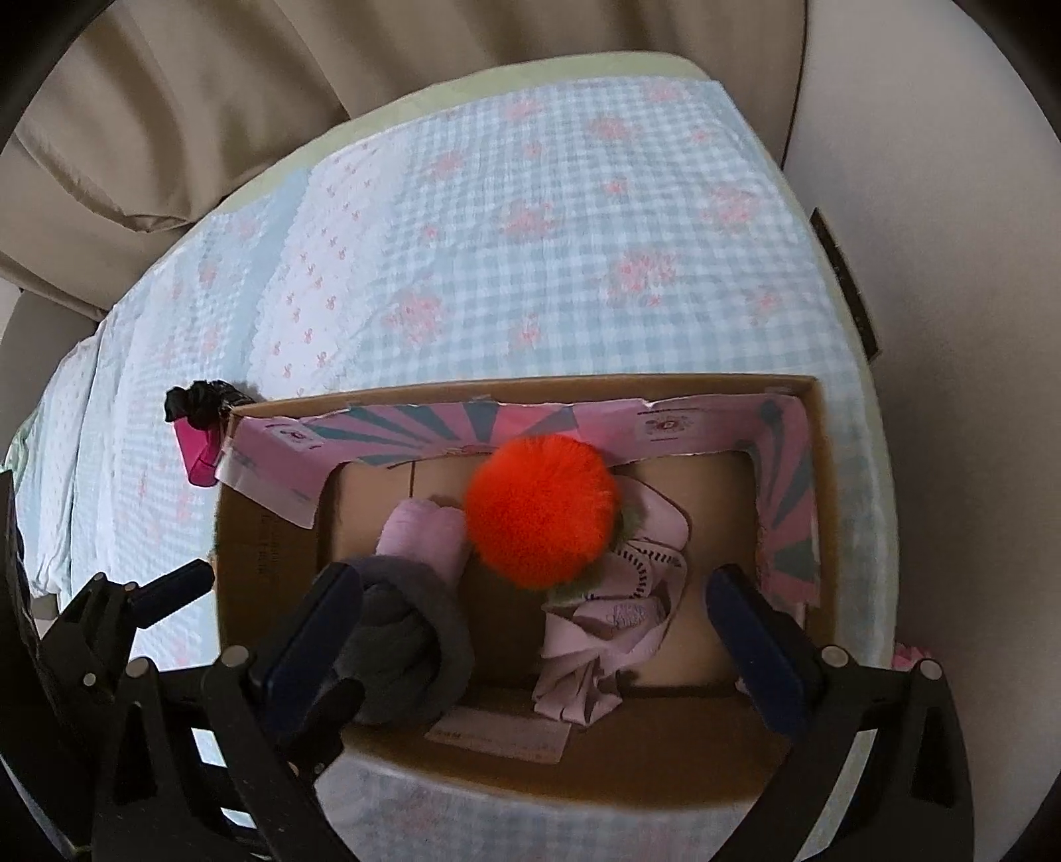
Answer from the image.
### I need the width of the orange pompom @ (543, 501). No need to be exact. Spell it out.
Seven centimetres.

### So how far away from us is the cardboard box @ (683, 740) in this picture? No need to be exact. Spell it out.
Fourteen centimetres.

